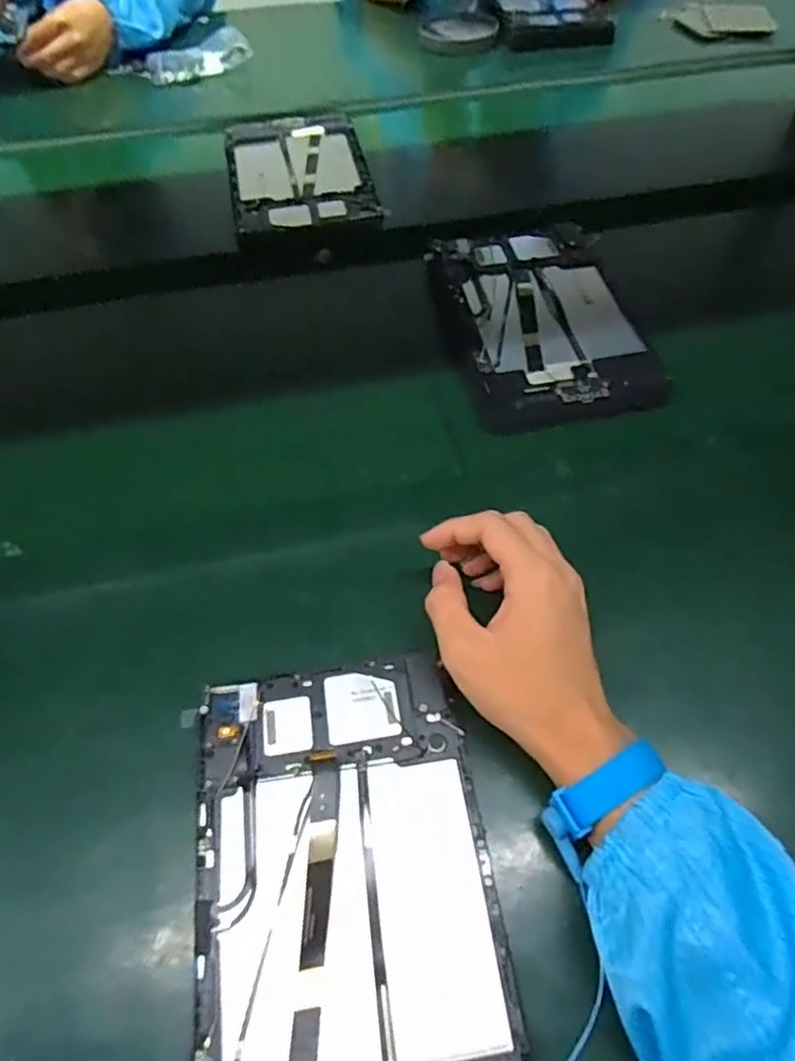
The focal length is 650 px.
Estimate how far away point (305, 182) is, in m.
0.719
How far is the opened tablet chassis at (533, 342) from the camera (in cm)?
57.6
